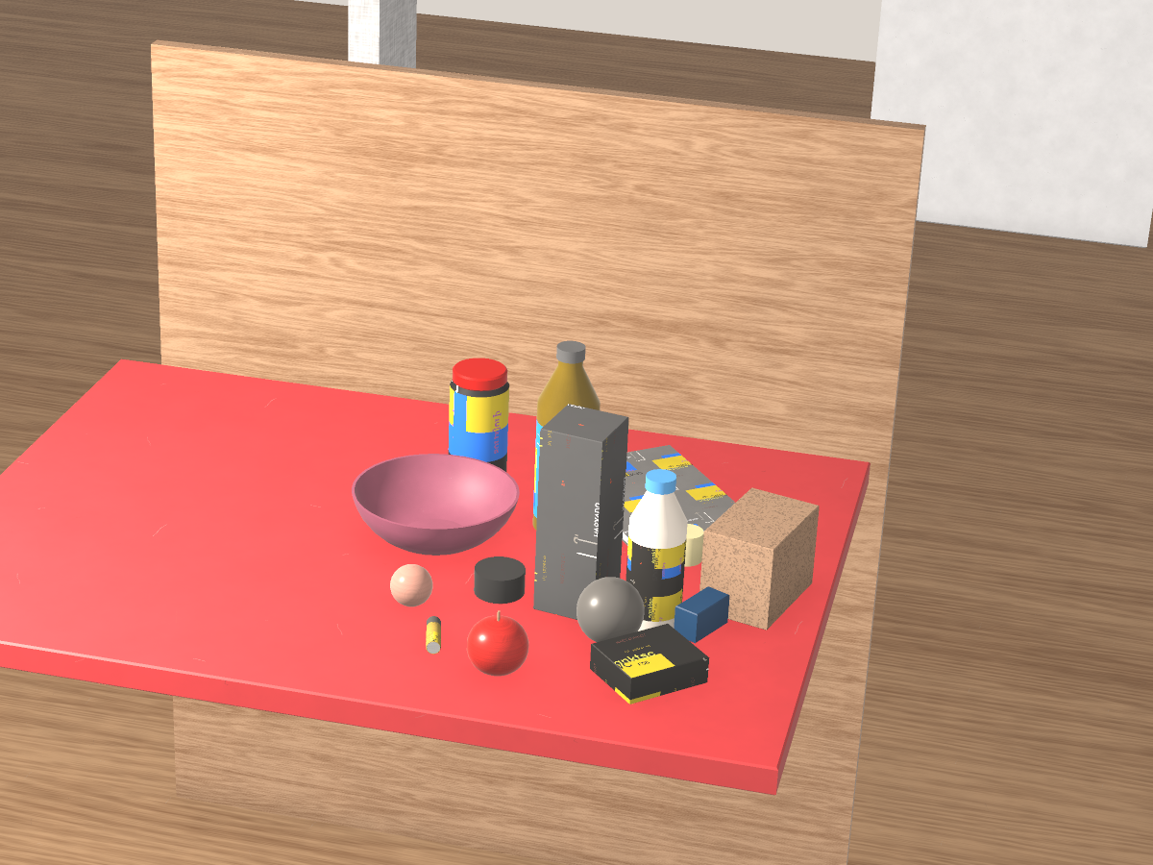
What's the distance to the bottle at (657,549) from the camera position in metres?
The distance between the lens and the bottle at (657,549) is 2.38 metres.

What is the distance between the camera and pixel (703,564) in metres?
The distance between the lens and pixel (703,564) is 2.45 metres.

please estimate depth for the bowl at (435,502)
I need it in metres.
The bowl at (435,502) appears at a camera distance of 2.64 metres.

